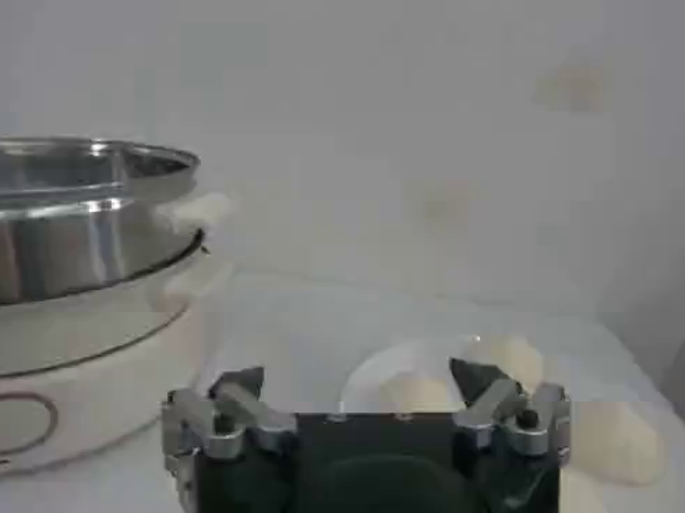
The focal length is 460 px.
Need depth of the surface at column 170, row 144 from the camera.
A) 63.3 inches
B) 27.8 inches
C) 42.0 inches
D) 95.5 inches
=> B
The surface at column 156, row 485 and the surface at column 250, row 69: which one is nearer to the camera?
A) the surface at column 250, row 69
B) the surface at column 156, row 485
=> B
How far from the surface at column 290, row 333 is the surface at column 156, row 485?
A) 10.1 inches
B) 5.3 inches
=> A
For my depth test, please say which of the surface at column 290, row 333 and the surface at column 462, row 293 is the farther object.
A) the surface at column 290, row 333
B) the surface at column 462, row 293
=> B
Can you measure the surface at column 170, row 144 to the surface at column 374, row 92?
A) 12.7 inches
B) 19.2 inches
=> A
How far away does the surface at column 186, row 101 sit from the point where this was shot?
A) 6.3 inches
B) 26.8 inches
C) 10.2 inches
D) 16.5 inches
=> B
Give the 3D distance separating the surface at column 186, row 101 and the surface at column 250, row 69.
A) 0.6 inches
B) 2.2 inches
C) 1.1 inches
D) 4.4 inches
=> D
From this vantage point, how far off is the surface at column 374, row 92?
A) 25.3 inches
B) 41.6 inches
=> A
